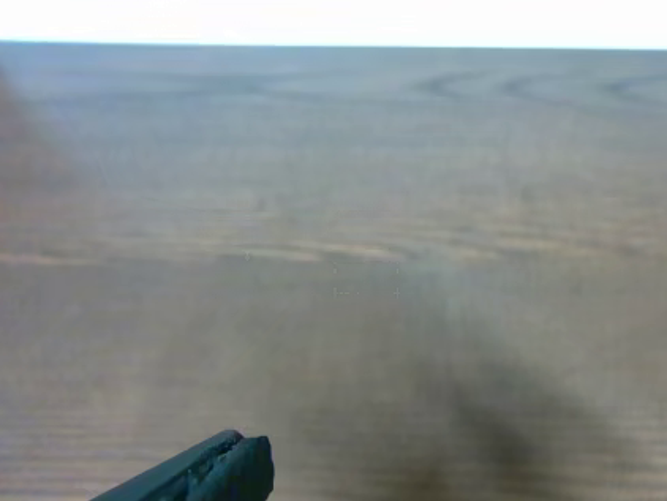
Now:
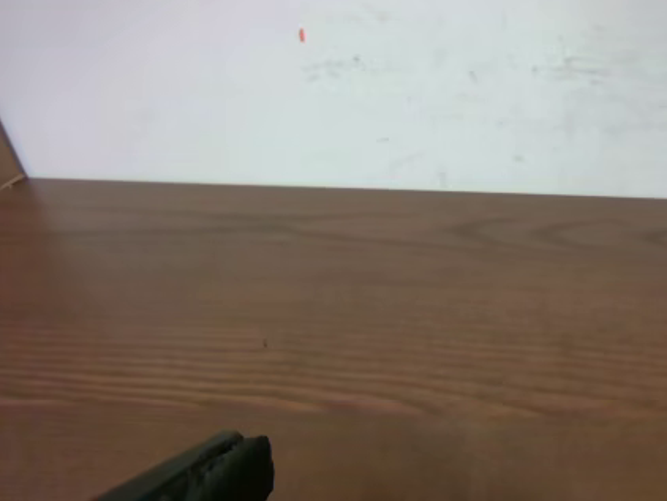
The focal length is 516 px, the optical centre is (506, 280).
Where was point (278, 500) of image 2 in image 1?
[296, 329]
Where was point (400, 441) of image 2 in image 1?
[388, 281]
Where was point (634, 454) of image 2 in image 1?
[580, 285]
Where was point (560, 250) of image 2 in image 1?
[525, 105]
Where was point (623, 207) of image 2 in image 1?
[589, 57]
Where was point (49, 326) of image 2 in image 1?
[58, 194]
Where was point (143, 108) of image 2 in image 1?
out of view
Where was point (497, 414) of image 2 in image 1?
[468, 257]
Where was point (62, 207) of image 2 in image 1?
[21, 71]
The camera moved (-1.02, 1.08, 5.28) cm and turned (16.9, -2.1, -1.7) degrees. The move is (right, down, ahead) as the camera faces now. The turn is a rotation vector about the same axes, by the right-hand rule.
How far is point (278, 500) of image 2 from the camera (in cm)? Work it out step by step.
In image 1: (296, 329)
Lens distortion: small
With the camera's turn undone = (296, 329) rotated by (-16.9, 2.1, 1.7) degrees = (300, 483)
Parallax in x = 300 - 278 = 22 px
Pixels from centre = 300 - 506 = -206 px
Depth = (focal length * move right - pixels from centre * move ahead) / parallax = (516 * (-1.02) - (-206) * 5.28) / 22 = (-526.32 - (-1087.68)) / 22 = 561.36 / 22 = 25.5 cm
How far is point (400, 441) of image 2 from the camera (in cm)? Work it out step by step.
In image 1: (388, 281)
Lens distortion: small
With the camera's turn undone = (388, 281) rotated by (-16.9, 2.1, 1.7) degrees = (401, 434)
Parallax in y = 434 - 441 = -7 px, too small to triangulate
Depth by eye: about 30.2 cm
